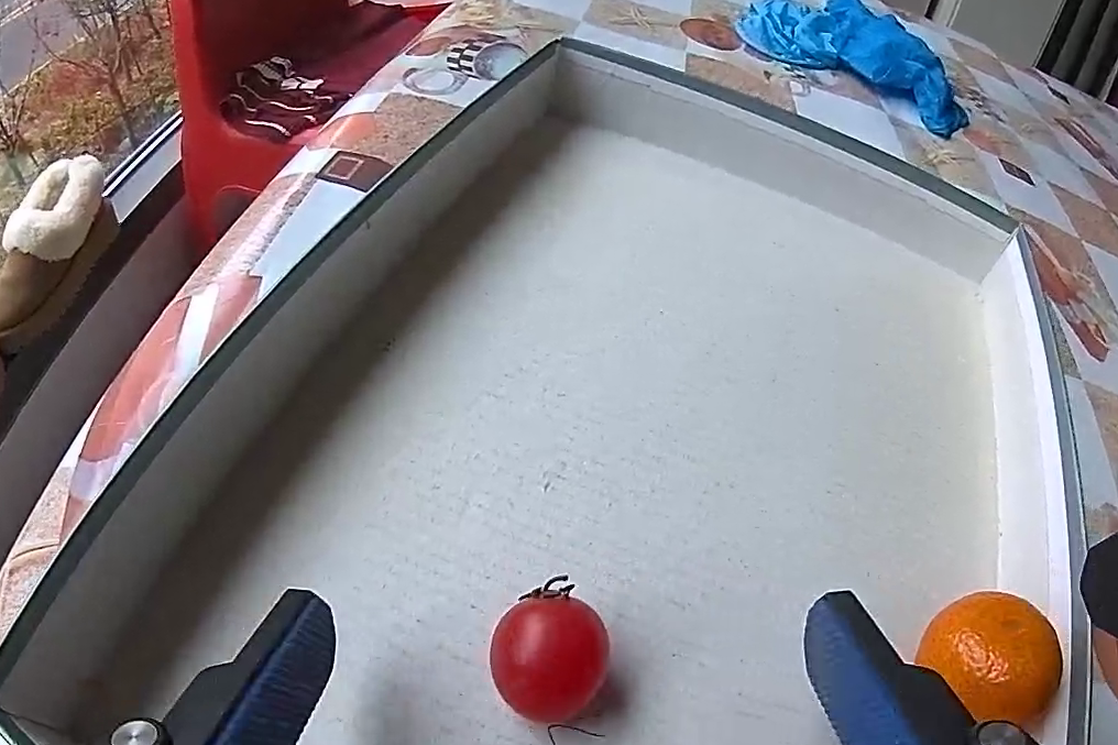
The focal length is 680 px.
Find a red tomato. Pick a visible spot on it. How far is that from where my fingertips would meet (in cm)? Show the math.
Where the fingertips would meet: pixel (567, 590), depth: about 13.1 cm
Red tomato: pixel (549, 655), depth: about 11.8 cm
Ahead = object depth - fingertip depth = 11.8 - 13.1 = -1.3 cm
Right of the fingertips: about -0.3 cm
Down from the fingertips: about 0.9 cm
Distance = sqrt(ahead^2 + right^2 + down^2) = sqrt((-1.3)^2 + (-0.3)^2 + 0.9^2) = 1.6 cm
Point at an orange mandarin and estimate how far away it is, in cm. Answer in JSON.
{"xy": [989, 657], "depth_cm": 12.0}
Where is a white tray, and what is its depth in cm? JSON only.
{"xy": [671, 365], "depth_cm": 19.3}
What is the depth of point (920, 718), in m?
0.075
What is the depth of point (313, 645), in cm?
10.3
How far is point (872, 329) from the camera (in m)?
0.219
